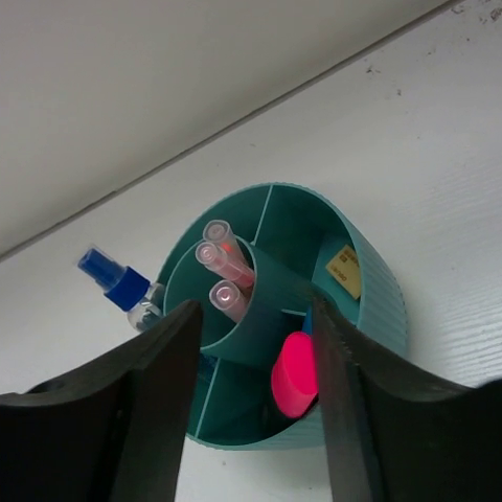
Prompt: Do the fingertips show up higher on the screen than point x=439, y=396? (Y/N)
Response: Y.

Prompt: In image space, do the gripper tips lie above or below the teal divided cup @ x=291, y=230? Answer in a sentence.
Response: In the picture, the gripper tips are below the teal divided cup @ x=291, y=230.

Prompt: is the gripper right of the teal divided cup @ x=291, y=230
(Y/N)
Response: N

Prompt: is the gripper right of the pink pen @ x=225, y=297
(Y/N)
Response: Y

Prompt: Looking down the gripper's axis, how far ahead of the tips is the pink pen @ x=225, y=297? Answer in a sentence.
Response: Along the gripper's pointing direction, the pink pen @ x=225, y=297 lies ahead of the fingertips by 2.1 centimetres.

